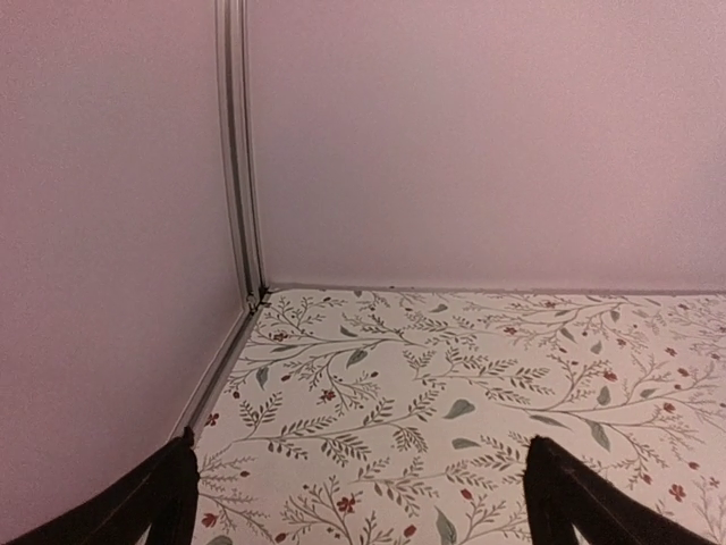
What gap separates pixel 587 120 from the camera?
1.383 feet

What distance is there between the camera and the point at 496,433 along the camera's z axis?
287mm

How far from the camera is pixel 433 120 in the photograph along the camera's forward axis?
0.44 m

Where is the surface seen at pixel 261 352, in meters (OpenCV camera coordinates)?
(-0.104, 0.089, 0.391)

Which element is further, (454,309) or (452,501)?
(454,309)

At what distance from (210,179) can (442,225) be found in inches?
11.74

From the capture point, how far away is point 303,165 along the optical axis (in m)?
0.48

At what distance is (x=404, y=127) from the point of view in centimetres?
45.1

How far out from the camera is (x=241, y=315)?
0.51m

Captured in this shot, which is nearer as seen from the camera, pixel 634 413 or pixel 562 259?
pixel 634 413

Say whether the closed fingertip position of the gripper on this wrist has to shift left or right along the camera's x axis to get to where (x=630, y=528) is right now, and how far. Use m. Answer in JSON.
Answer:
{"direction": "right", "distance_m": 0.049}

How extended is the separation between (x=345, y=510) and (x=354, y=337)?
20.5 centimetres

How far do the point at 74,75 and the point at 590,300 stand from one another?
608 millimetres

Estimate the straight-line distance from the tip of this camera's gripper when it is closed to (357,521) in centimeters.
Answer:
17.4

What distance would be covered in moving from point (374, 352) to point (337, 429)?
0.11 m

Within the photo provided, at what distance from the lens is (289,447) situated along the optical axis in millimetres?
280

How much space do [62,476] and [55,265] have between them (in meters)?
0.13

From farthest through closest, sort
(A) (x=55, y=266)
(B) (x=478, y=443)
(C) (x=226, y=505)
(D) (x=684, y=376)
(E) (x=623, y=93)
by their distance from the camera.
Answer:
(E) (x=623, y=93)
(D) (x=684, y=376)
(B) (x=478, y=443)
(C) (x=226, y=505)
(A) (x=55, y=266)

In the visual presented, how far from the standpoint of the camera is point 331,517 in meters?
0.23

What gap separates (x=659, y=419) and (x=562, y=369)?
0.386ft

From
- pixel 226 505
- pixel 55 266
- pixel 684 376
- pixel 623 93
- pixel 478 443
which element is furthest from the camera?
pixel 623 93

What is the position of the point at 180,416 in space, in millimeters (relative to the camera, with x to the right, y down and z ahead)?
(-167, 138, 316)

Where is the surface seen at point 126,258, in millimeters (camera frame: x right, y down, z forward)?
(-185, -7, 268)

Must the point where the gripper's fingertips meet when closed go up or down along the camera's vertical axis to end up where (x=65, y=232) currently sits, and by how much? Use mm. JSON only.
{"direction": "up", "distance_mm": 74}

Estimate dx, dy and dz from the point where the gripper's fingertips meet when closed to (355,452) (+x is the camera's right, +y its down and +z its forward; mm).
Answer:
(-4, 91, 183)

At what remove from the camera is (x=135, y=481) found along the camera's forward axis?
0.07m

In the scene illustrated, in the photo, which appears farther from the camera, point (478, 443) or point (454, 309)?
point (454, 309)
